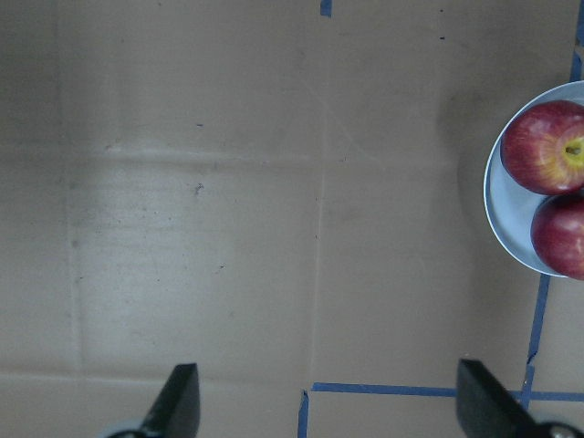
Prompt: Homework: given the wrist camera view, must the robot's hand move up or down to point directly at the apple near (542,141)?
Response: Move up in the image.

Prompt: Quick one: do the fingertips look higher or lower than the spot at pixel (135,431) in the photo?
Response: In the photo, the fingertips appear higher than the spot at pixel (135,431).

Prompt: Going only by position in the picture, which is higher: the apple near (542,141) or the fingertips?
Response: The apple near (542,141) is higher in the picture.

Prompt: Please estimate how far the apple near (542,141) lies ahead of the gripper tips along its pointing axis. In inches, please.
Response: 7.3 inches from the fingertips.

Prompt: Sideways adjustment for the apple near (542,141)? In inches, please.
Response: Around 7.3 inches to the right.

